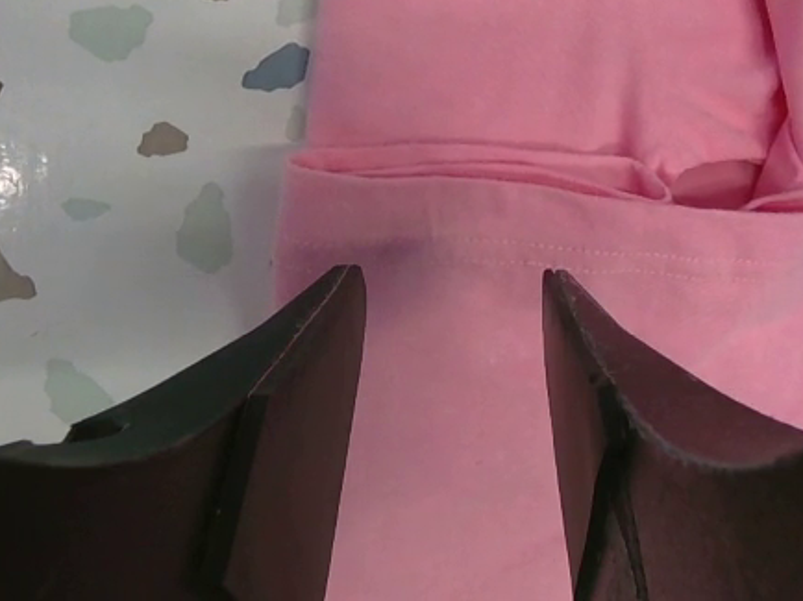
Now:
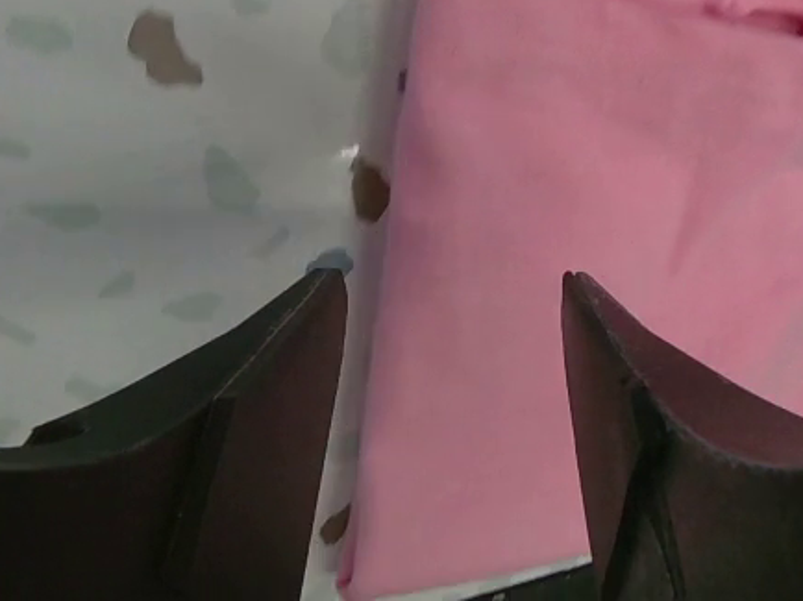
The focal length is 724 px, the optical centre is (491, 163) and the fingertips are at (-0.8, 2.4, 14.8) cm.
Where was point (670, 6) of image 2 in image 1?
[581, 186]
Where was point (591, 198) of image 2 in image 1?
[506, 389]
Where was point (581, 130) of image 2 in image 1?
[489, 321]
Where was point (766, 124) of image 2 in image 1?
[709, 292]
